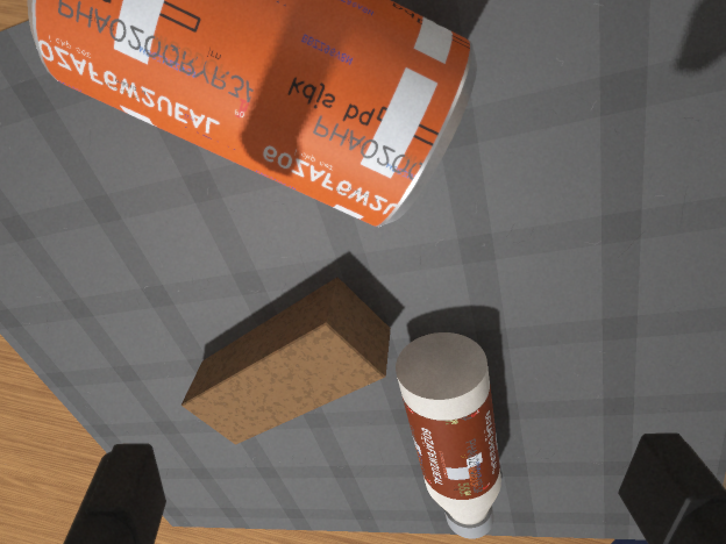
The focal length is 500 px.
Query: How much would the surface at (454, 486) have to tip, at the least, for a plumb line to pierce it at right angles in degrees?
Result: 6
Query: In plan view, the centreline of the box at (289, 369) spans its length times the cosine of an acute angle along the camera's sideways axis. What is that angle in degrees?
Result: 40
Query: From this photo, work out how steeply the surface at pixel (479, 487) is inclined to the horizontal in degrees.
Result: 30
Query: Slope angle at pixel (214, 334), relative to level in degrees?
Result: 0
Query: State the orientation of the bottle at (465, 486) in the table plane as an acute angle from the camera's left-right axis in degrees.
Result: 77
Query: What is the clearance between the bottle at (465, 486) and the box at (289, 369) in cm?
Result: 0.7
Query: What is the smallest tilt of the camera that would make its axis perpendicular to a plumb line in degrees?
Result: 52
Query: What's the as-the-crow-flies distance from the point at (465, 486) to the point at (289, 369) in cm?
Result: 11.6
